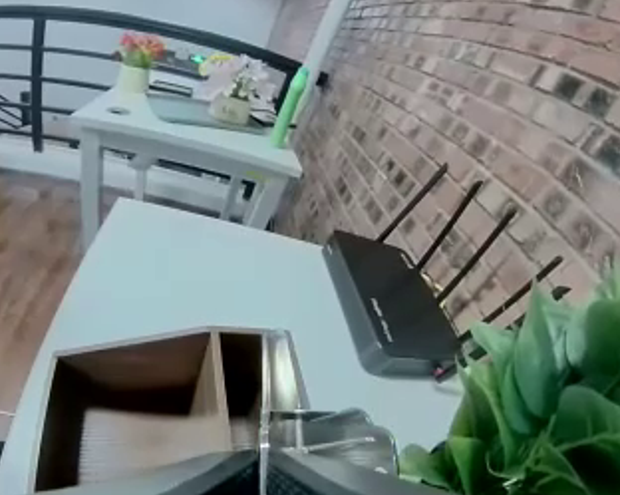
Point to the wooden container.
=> (122, 440)
